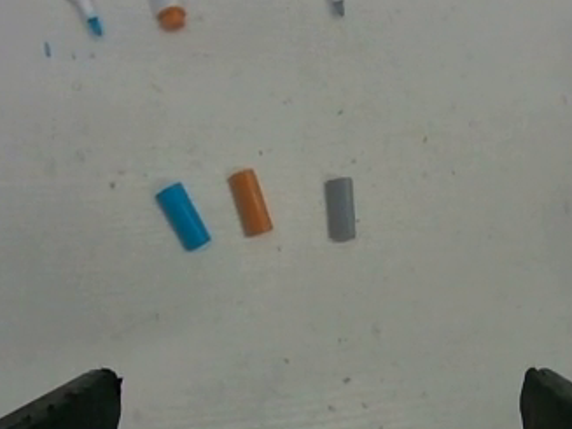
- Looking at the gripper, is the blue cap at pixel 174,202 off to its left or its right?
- Left, as far as I can tell.
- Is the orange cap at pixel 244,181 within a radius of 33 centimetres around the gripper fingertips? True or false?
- true
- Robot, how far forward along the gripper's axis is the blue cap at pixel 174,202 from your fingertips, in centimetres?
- 14.5 centimetres along the approach axis.
